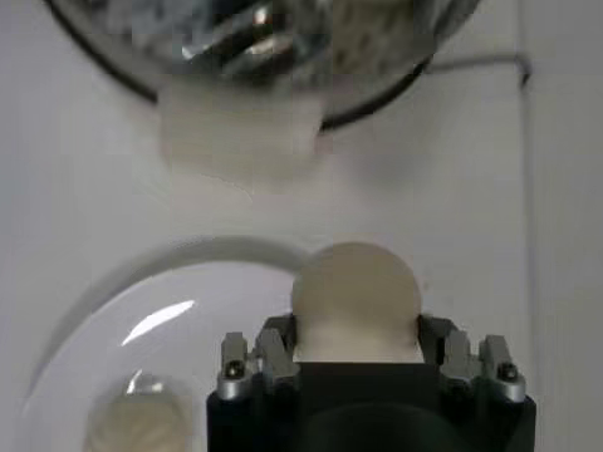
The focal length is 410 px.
The camera sees the spot at pixel (x=524, y=260) at a depth of 484 mm.
The camera sees the spot at pixel (x=544, y=210) at a depth of 417 mm.
The camera sees the spot at pixel (x=108, y=254) at a depth of 421 mm.
The camera sees the spot at pixel (x=302, y=261) at a depth of 451 mm.
The camera sees the spot at pixel (x=15, y=210) at a depth of 413 mm.
The camera sees the spot at pixel (x=593, y=30) at a depth of 380 mm.
The segment joining the spot at pixel (x=524, y=260) and the spot at pixel (x=108, y=254) has a length of 468 mm.
The spot at pixel (x=244, y=69) lies at roughly 311 mm from the camera.
